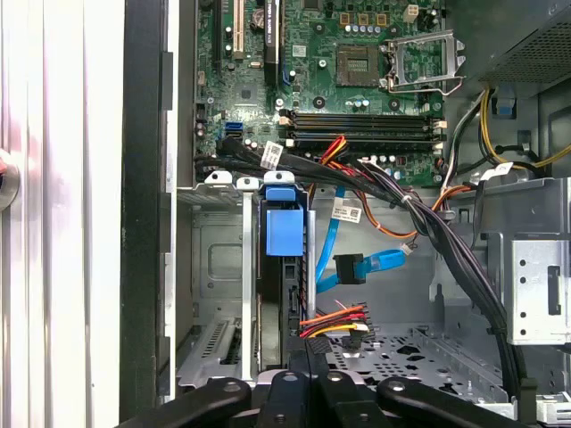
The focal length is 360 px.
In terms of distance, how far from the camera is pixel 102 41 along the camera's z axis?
1.161 ft

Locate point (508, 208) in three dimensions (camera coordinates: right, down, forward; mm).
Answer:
(163, -7, 255)

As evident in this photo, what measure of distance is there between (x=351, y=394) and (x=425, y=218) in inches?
7.98

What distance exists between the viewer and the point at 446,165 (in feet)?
1.133

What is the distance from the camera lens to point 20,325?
34.6 cm

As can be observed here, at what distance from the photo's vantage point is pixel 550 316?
20.3 centimetres

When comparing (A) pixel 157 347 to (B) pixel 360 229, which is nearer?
(A) pixel 157 347

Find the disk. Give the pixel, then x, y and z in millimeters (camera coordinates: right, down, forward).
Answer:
(288, 234), at (3, 10, 200)

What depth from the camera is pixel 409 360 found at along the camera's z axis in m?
0.290

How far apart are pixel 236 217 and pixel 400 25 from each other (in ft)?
0.823

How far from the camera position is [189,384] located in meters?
0.202

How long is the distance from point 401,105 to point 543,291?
21.5cm

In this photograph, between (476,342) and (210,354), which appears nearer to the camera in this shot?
(210,354)

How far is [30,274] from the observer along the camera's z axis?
34.8 cm

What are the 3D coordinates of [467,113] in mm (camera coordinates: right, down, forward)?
(180, -102, 342)

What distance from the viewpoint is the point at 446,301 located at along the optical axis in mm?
303

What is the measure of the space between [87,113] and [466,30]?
14.62 inches

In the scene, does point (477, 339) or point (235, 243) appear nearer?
point (477, 339)
